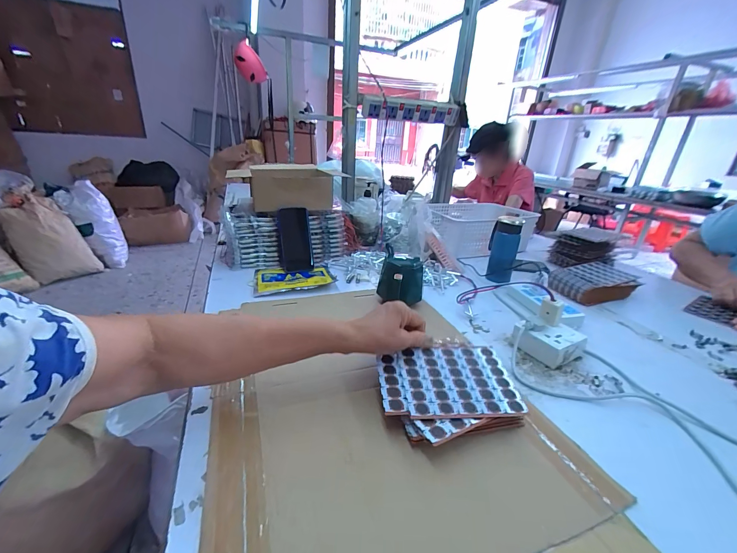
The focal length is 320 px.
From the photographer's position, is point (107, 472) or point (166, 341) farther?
point (107, 472)

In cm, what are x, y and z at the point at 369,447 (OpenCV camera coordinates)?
(0.1, 19.9, 37.1)

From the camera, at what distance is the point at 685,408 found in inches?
18.23

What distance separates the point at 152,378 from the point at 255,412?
0.408 ft

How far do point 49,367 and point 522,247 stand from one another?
3.920 ft

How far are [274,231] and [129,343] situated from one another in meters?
0.55

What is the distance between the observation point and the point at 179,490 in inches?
12.30

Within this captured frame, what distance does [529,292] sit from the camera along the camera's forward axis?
74.1cm

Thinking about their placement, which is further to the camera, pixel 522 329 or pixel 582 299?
pixel 582 299

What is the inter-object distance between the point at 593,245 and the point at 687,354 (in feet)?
1.33

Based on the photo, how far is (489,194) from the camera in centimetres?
183.0

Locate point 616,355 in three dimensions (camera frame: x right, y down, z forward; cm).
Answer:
(45.0, 14.4, 57.7)

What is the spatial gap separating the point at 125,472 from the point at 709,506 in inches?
43.55

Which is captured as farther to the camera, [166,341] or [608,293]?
[608,293]

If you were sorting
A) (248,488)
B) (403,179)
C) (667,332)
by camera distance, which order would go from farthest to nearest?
1. (403,179)
2. (667,332)
3. (248,488)

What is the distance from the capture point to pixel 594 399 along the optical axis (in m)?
0.47

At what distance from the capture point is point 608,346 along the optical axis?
602 mm

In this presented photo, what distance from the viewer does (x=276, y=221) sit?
2.704 ft

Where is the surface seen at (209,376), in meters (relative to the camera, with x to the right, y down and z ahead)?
(-0.182, 0.115, 0.365)

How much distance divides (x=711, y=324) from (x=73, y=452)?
143.3cm

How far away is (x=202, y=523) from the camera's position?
0.29 m

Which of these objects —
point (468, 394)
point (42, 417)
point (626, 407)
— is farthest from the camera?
point (626, 407)

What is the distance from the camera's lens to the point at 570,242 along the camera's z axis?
0.96 m
